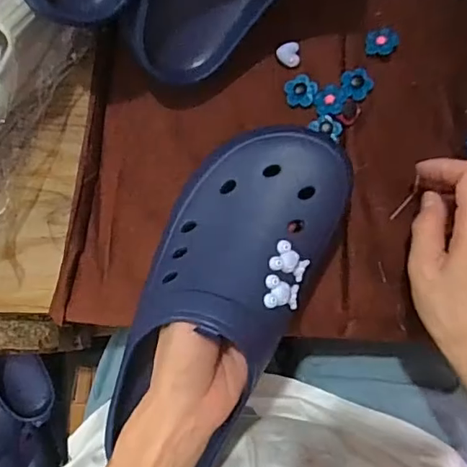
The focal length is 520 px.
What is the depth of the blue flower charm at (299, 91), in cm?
41.6
